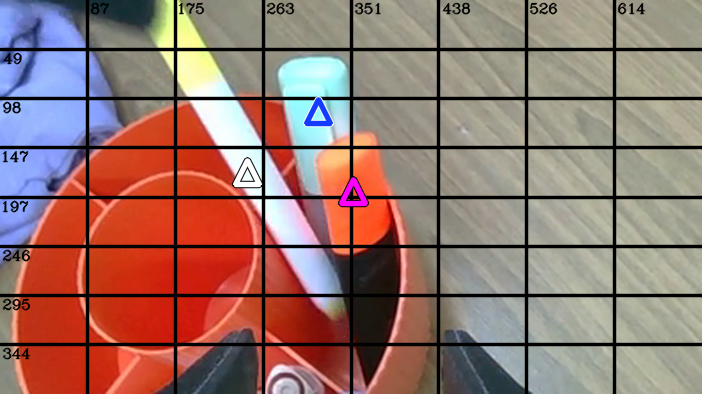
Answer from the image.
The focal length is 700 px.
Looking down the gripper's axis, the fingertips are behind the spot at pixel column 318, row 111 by four inches.
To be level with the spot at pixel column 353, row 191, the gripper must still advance three inches.
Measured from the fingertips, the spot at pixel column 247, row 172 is three inches away.
